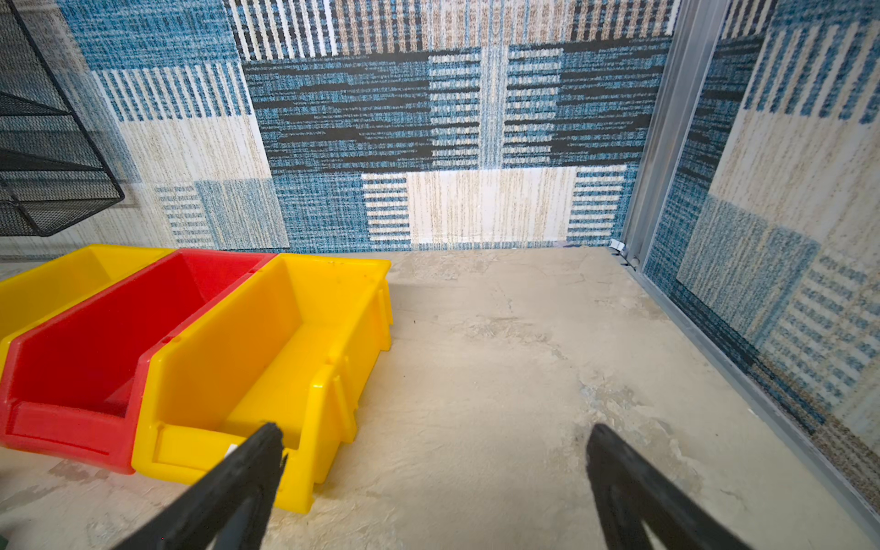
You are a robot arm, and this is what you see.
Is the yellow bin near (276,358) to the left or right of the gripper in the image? left
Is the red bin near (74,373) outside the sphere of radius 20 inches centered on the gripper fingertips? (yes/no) no
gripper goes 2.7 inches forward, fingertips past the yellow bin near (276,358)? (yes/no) no
